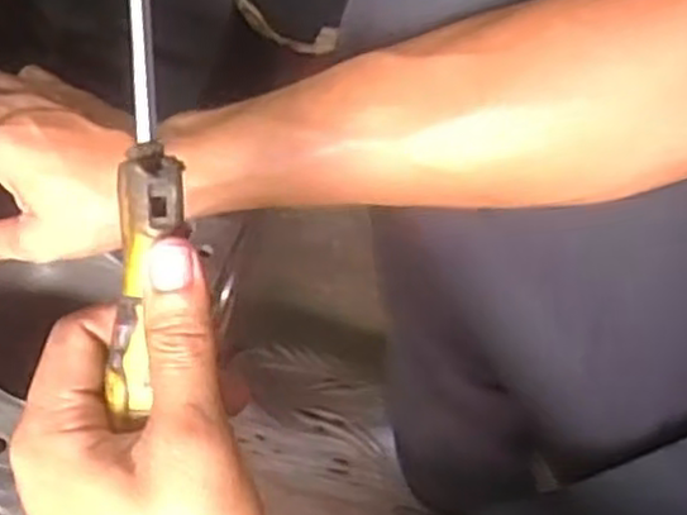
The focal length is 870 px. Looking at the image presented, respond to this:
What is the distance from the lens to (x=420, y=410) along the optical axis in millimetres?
634

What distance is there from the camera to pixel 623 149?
38.6 centimetres

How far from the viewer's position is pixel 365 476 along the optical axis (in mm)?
686

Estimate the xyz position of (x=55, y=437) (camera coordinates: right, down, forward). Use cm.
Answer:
(-8.6, 5.4, 24.9)

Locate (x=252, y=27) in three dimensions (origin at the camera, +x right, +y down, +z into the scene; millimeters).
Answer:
(-85, -206, 784)

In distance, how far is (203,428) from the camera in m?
0.239

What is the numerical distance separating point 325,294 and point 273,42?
239mm

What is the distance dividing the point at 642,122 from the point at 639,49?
0.029 metres

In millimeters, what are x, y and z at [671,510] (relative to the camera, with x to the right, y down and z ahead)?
(143, 116, 456)

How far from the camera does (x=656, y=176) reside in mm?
399

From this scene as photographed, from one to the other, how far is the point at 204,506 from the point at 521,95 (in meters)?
0.224

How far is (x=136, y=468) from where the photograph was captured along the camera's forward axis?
0.240m

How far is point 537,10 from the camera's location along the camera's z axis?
1.263ft

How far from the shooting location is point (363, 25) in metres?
0.439

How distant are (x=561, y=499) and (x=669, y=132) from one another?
0.639 ft

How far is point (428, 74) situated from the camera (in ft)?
1.273
